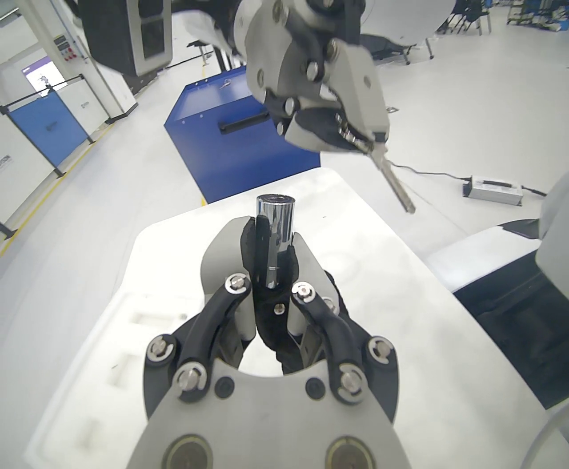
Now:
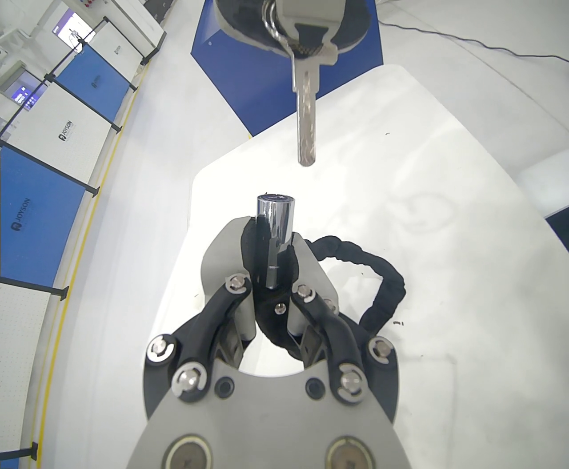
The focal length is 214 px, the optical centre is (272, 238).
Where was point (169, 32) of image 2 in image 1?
[141, 104]
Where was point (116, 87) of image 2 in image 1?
[72, 136]
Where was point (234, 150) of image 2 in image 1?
[188, 212]
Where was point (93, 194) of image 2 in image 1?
[6, 236]
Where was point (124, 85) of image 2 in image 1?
[81, 136]
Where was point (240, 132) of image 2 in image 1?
[192, 200]
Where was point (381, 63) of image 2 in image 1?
[319, 166]
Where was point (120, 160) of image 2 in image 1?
[52, 205]
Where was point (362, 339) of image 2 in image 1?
on the gripper
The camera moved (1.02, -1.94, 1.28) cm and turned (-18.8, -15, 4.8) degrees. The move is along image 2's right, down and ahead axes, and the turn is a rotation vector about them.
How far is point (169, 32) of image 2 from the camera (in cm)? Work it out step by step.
Match in image 1: (141, 104)
Lens distortion: too large to triangulate
Depth by eye ~ 479.2 cm
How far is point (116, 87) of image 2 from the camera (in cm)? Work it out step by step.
Match in image 1: (72, 136)
Lens distortion: too large to triangulate
Depth by eye ~ 376.5 cm
